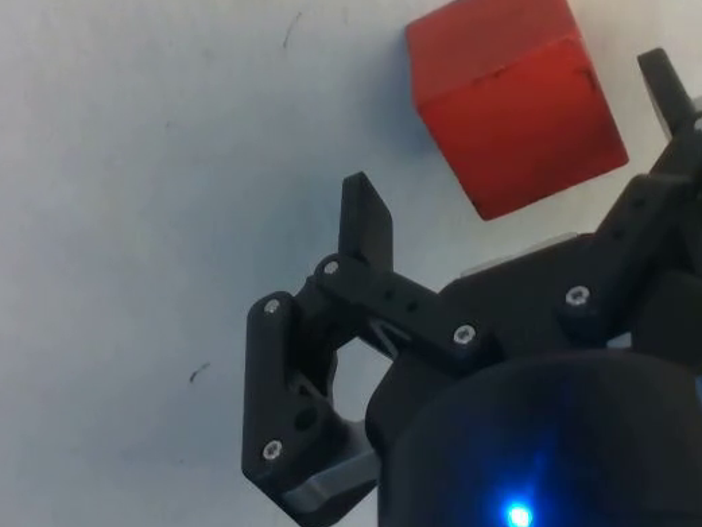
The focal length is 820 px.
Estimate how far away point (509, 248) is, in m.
0.331
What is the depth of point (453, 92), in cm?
22.4
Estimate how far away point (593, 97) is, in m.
0.225
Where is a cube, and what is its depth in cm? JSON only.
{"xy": [516, 84], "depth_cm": 22.2}
